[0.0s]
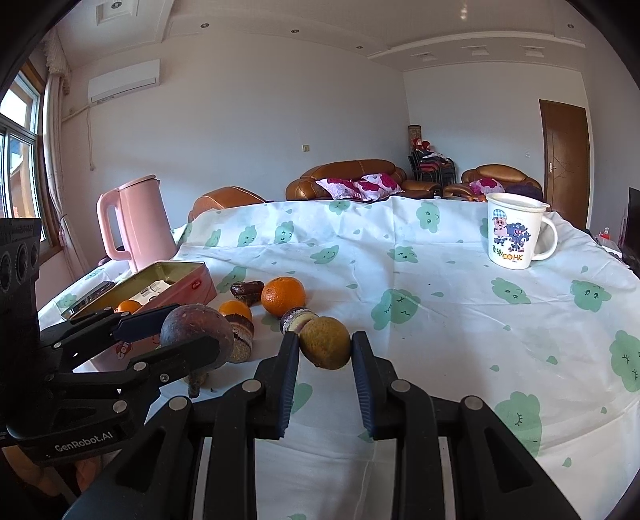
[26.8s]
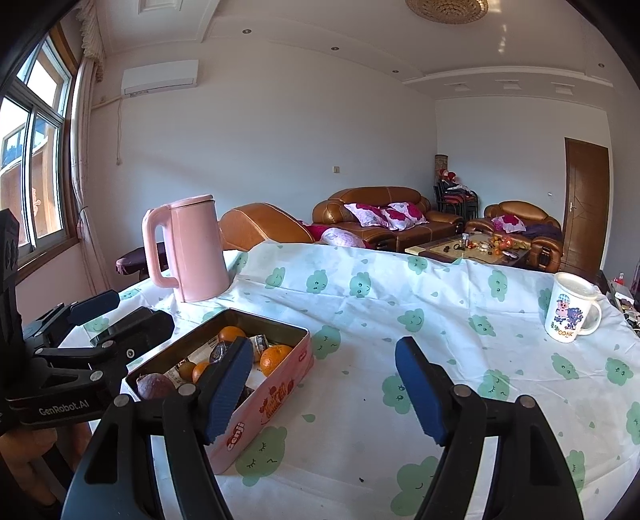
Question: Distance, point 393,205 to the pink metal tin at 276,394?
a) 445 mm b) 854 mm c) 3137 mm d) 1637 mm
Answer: c

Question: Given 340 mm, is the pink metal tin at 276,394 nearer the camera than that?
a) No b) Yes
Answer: b

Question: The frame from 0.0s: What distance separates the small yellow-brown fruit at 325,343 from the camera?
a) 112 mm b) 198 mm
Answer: a

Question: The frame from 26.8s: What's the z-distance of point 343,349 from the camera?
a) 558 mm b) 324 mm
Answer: b

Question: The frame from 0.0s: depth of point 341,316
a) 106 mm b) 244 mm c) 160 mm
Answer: b

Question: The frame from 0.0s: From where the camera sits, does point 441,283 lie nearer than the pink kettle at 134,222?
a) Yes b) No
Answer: a

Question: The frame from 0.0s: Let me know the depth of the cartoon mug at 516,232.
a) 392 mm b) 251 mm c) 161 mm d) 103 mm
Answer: b

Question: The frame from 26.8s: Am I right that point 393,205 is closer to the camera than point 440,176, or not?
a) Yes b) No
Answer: a

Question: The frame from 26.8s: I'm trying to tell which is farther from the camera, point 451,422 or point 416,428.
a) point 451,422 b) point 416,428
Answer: b

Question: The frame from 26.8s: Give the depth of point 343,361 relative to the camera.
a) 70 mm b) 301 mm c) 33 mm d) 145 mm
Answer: b

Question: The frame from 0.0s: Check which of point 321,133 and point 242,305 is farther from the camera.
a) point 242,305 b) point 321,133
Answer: b

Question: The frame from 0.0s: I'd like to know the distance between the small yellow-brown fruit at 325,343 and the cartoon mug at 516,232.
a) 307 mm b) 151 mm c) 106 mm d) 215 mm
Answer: a

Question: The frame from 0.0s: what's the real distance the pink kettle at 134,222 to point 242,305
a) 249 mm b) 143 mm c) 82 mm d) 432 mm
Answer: d

